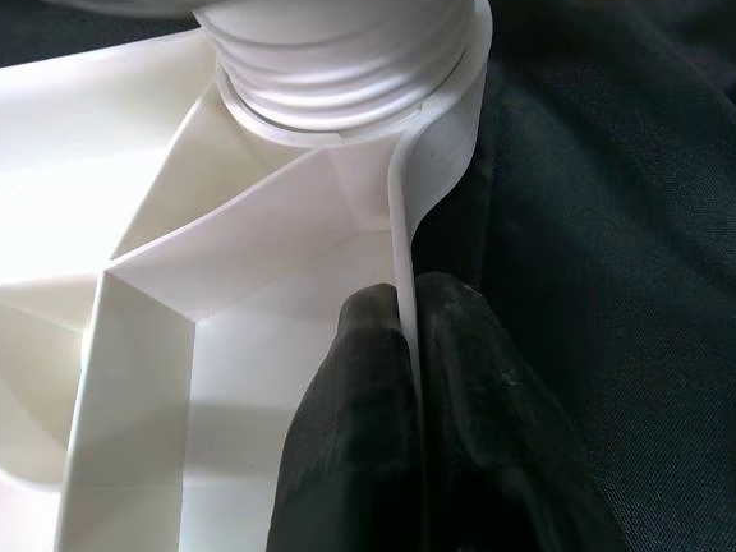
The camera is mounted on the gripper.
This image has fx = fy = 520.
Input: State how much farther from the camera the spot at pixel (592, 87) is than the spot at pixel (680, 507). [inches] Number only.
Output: 1.5
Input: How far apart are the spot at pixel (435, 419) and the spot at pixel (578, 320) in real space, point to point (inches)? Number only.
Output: 2.6
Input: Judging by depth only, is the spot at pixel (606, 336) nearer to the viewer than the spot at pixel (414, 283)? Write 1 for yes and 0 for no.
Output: 0
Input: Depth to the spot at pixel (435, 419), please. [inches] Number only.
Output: 2.5
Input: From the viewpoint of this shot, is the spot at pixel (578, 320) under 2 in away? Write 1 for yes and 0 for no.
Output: 0
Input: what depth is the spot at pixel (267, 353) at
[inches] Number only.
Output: 4.9
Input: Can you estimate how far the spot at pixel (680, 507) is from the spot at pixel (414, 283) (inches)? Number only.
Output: 2.6
